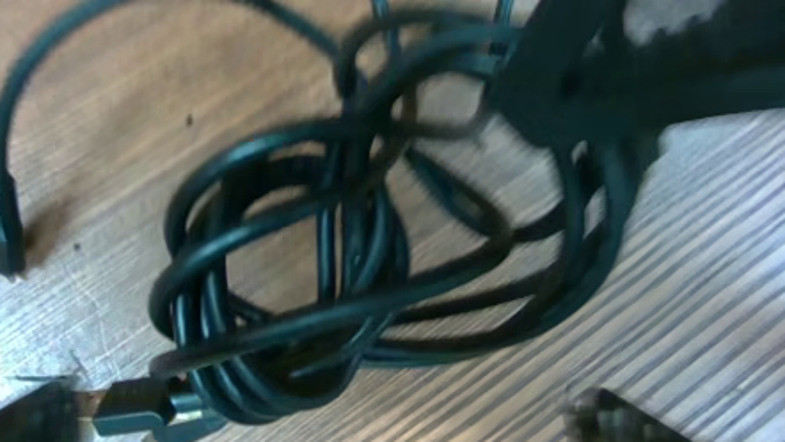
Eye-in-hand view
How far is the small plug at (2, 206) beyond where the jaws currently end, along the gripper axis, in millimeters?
109 millimeters.
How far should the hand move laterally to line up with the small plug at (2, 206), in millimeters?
Left by 118 millimeters.
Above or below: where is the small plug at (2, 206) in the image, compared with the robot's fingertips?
Above.
